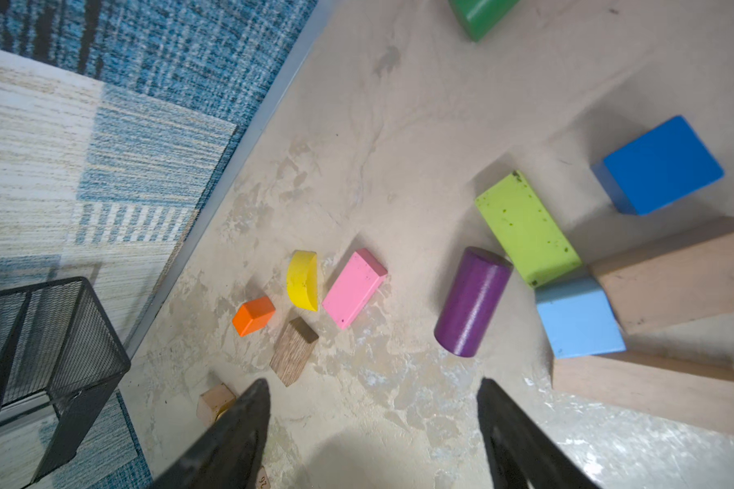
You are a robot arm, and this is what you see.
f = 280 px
Prompt: In which direction, rightward or leftward from the camera, would a sideways sweep of the light blue block located at column 573, row 307 bring it into contact with the pink block located at column 364, row 272?
Response: Leftward

Prompt: So that the arms' paths don't cross, which object should the left-hand arm in the image handle, the blue cube located at column 666, row 165 or the pink block located at column 364, row 272?
Response: The pink block

Prompt: If an object at the centre and the light blue block located at column 573, row 307 were listed from right to left, would the light blue block located at column 573, row 307 be listed before or after the centre object?
Response: Before

